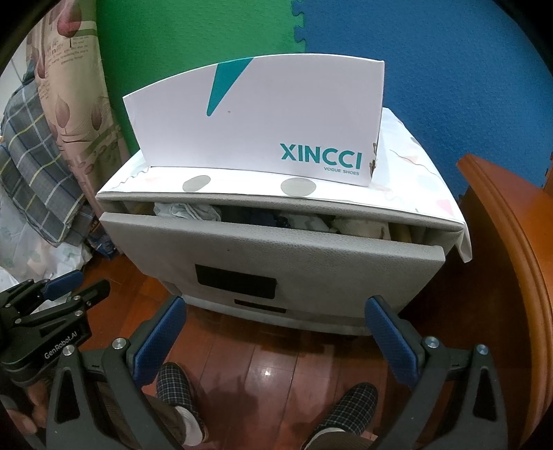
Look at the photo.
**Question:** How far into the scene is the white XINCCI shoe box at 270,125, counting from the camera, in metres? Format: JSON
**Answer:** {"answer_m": 0.162}

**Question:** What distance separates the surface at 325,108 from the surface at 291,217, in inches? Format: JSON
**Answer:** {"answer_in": 5.4}

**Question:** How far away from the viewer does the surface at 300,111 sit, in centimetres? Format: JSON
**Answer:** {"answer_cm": 14.5}

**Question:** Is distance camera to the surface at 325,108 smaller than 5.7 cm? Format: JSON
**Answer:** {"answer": false}

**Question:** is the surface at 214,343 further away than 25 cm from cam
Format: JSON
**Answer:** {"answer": true}

